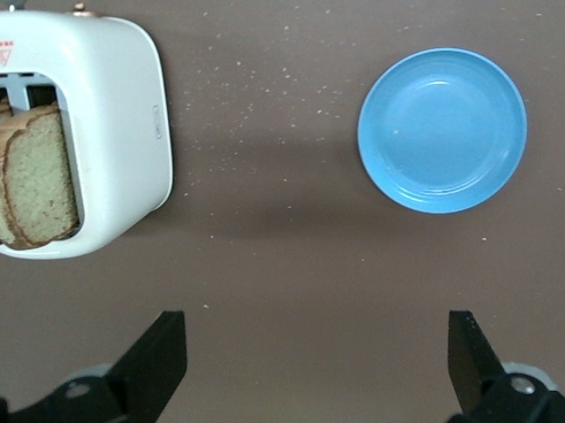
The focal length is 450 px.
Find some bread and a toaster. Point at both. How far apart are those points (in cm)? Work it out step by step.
Bread: pixel (27, 192), depth: about 34.2 cm
Toaster: pixel (83, 61), depth: about 37.5 cm
Difference across the image: about 11.1 cm
Depth difference = 37.5 - 34.2 = 3.3 cm
Total distance = sqrt(difference across the image^2 + depth difference^2) = sqrt(11.1^2 + 3.3^2) = 11.6 cm
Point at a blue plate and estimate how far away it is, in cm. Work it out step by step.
Pixel: (443, 117)
Edges: (358, 131), (526, 131)
Size in pixels = 526 - 358 = 168 px
True size: about 19.8 cm
Distance from the camera = focal length * true size / size in pixels = 450 * 19.8 / 168 = 53.0 cm
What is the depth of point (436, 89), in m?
0.53
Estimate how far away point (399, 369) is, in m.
0.62
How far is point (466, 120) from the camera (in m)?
0.54
